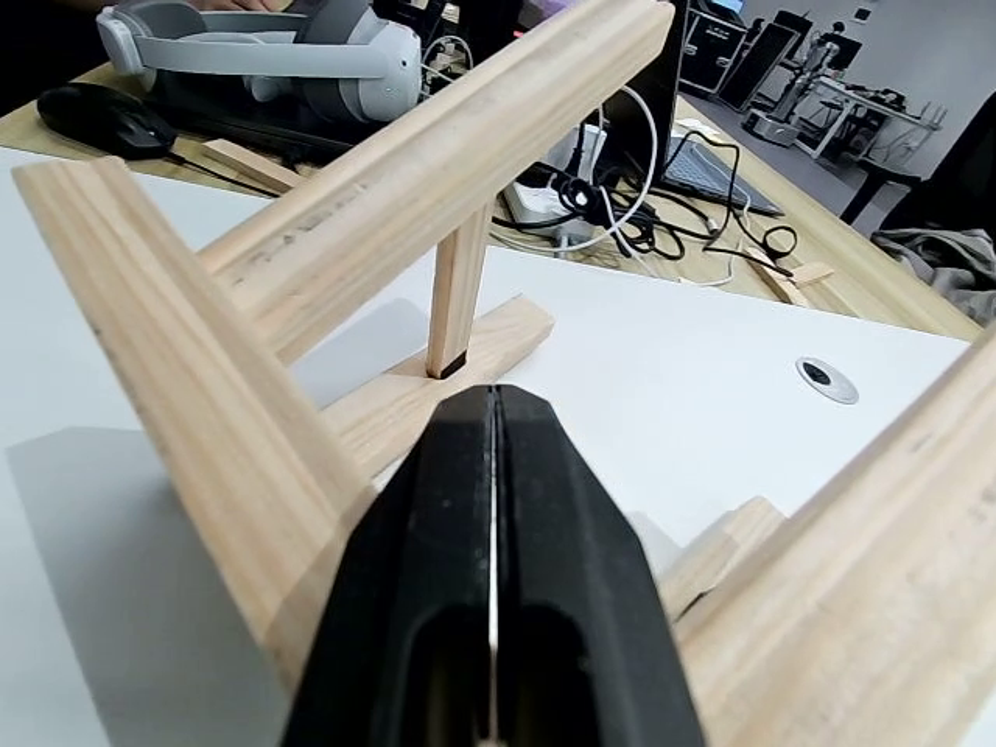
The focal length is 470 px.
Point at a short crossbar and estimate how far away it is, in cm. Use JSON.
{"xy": [458, 296], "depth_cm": 19.9}
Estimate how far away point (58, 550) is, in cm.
17.0
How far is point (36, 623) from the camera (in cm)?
15.4
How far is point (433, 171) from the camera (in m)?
0.133
